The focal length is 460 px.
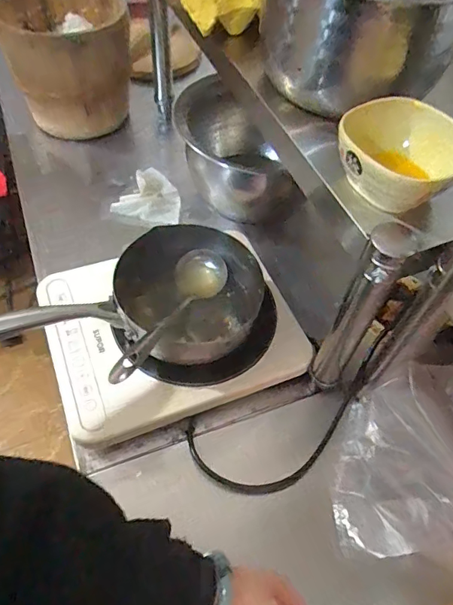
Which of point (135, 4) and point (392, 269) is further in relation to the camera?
point (135, 4)

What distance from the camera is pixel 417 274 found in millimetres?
420

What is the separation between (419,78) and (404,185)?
168 millimetres

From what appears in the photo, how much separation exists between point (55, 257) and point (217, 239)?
0.260 meters

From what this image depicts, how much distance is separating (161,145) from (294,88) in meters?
0.443

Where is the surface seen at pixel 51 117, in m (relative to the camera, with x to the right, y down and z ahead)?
(-0.321, -0.340, 0.848)

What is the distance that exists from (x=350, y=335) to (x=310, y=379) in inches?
5.50

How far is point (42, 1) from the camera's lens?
798 mm

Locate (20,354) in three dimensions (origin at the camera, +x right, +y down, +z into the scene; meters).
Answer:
(-0.592, 0.149, 1.327)

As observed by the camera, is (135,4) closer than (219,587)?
No

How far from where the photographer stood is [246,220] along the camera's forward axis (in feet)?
2.496

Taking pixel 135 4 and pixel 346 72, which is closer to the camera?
pixel 346 72

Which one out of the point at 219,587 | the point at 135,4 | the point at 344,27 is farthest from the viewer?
the point at 135,4

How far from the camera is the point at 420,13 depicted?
1.339 ft

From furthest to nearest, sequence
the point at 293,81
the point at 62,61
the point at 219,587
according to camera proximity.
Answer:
the point at 62,61 > the point at 293,81 > the point at 219,587

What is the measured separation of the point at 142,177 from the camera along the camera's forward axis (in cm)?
79.3

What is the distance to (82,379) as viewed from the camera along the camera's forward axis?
0.540 metres

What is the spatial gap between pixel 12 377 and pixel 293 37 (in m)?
1.190

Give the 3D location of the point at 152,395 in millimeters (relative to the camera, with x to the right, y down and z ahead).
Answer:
(-85, 108, 534)

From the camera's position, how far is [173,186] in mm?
782

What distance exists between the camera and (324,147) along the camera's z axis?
1.867 feet

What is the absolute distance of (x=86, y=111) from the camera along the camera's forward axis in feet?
2.790

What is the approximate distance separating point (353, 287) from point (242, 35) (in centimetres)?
37.7
